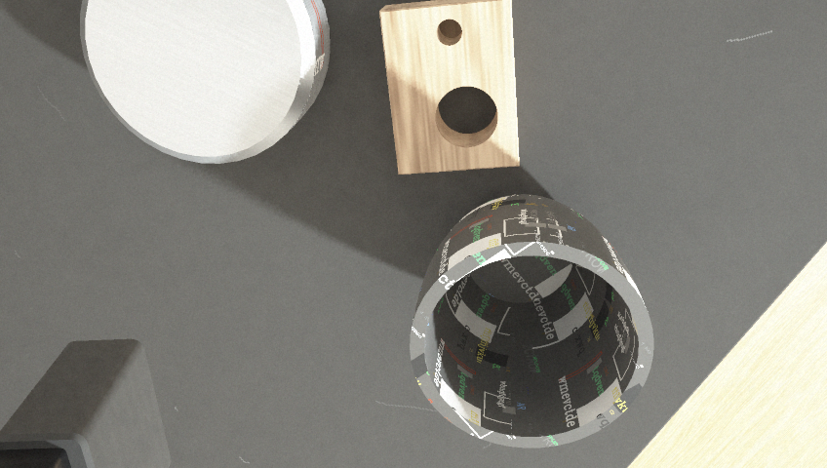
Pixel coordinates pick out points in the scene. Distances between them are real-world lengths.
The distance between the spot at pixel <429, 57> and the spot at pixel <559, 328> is 12.3cm.
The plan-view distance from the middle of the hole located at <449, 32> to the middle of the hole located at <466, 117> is 3.1cm.
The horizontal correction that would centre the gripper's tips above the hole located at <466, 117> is 1.5cm.
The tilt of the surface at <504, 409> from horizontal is 88 deg.
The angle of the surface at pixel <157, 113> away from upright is 90 deg.
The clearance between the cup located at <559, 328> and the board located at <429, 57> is 1.1cm.
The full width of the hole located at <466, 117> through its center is 2.3cm.
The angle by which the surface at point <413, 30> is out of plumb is 90 deg.
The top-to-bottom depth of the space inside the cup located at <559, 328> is 7.5cm.
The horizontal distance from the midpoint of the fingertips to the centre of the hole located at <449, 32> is 2.5cm.
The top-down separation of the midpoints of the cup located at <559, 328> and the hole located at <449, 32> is 9.9cm.
